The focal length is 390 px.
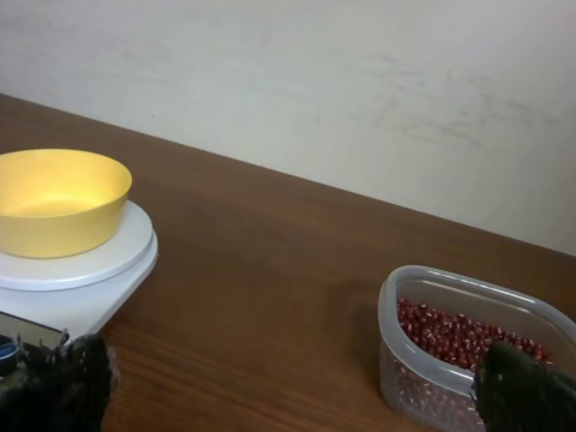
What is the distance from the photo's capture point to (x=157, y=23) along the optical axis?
581 millimetres

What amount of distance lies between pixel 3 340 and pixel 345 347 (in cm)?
25.0

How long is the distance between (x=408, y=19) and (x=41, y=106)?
614 mm

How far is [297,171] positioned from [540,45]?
1.230 feet

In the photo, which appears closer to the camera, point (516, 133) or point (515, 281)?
point (515, 281)

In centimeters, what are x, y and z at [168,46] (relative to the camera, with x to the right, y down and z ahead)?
(-18.0, -25.7, 59.2)

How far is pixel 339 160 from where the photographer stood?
24.13 inches

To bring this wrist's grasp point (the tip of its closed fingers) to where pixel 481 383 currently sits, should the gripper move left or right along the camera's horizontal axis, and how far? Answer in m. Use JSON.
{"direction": "right", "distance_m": 0.045}

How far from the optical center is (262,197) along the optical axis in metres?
0.552

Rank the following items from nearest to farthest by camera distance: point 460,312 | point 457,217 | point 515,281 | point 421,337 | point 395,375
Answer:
point 395,375 → point 421,337 → point 460,312 → point 515,281 → point 457,217

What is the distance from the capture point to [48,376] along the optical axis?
0.074 meters

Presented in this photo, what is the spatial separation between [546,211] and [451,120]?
206 mm

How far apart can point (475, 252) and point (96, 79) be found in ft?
2.116

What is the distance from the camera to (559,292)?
1.606 ft

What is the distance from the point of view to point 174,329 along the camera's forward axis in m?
0.318

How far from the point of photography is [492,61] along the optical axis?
1.672 feet

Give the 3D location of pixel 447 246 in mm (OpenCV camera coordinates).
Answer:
(221, 42, 534)

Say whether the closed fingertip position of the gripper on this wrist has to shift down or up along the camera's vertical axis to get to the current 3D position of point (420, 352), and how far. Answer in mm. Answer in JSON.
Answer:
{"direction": "down", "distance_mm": 52}

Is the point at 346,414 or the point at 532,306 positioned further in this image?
the point at 532,306

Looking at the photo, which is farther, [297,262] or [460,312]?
[297,262]

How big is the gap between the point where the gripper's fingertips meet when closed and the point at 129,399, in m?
0.214

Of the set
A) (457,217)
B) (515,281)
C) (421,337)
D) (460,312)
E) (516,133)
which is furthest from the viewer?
(457,217)

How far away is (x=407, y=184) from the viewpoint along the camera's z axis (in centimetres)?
60.6

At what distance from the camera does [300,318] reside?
0.357m

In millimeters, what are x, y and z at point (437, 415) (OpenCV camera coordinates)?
(106, 141, 271)

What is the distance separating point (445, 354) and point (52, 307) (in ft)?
0.966

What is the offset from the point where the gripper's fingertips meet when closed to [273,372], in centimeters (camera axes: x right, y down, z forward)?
(-1.4, 8.6, 20.5)
